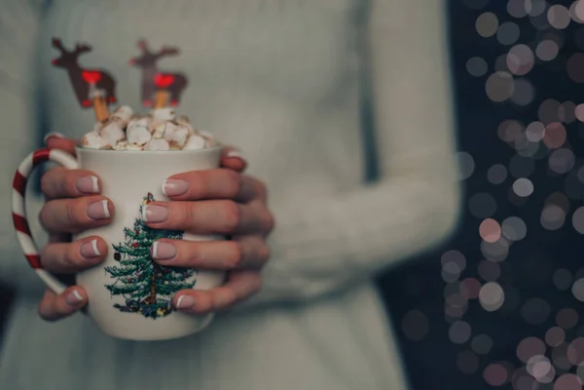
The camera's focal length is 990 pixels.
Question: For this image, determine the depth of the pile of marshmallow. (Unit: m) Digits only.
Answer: 0.555

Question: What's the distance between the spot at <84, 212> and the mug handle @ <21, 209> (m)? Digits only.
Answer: 0.049

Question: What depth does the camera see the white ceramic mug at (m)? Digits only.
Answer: 0.549

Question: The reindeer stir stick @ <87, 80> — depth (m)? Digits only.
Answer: 0.618

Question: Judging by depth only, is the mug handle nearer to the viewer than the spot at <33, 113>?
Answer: Yes

